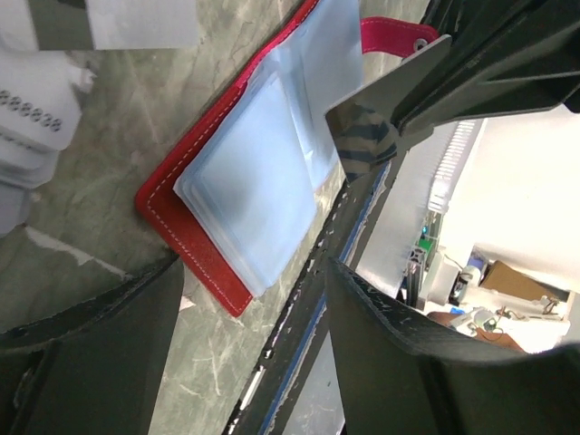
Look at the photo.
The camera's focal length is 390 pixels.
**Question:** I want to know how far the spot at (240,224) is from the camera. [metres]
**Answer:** The spot at (240,224) sits about 0.163 metres away.

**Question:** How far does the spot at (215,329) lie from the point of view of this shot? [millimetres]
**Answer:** Estimated at 194 millimetres.

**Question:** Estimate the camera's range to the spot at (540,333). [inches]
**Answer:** It's 35.9 inches away.

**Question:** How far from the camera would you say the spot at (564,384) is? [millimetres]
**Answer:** Its depth is about 36 millimetres.

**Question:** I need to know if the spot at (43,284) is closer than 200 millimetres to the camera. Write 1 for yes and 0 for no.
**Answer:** 1

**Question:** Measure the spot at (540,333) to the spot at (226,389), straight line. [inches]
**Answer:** Roughly 36.4 inches.

